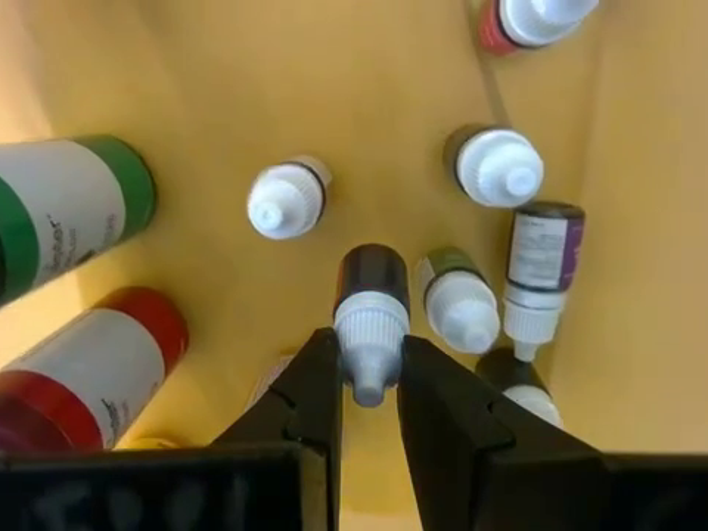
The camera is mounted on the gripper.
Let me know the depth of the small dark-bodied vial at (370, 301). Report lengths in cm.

10

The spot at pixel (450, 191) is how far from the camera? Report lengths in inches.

6

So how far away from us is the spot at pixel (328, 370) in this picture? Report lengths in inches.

3

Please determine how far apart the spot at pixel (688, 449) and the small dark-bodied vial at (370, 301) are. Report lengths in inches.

6

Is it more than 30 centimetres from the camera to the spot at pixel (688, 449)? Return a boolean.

False

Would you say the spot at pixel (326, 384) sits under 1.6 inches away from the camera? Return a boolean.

False

